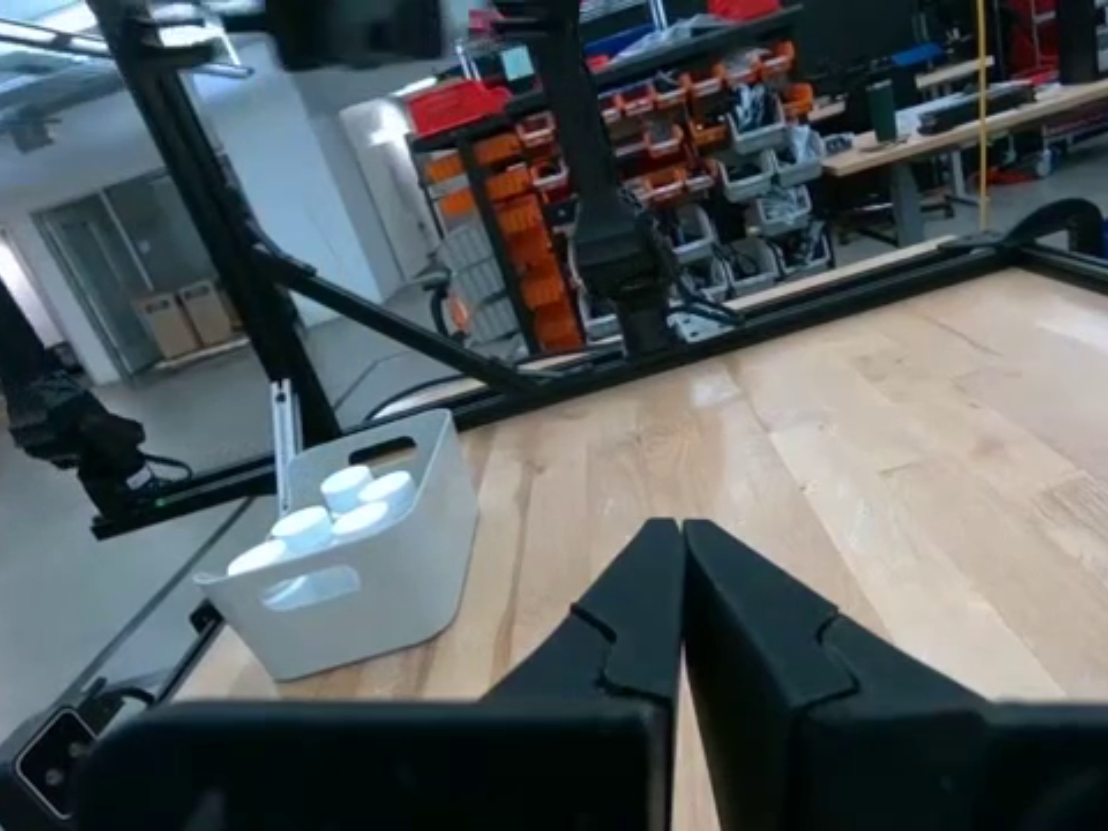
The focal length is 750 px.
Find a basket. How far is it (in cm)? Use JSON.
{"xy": [446, 107], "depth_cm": 262.5}
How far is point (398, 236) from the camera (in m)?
5.456
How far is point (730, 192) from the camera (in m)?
2.556
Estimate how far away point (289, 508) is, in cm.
57.6
